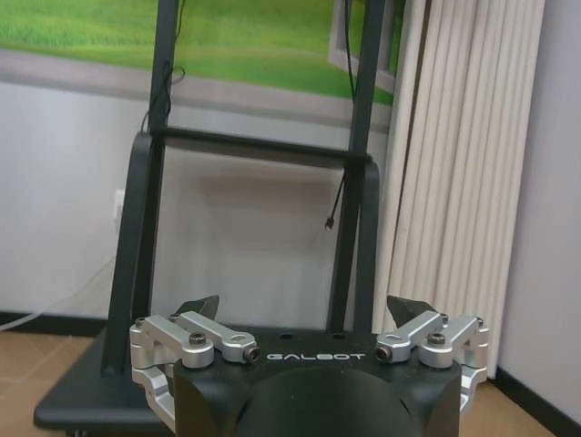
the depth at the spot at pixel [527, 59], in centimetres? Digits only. 96.5
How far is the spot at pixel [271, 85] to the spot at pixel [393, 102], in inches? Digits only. 13.9
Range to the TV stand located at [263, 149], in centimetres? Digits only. 76.6
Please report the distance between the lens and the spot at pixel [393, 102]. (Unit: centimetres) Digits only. 101.6
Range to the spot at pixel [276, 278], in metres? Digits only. 1.084
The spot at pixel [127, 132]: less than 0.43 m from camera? no
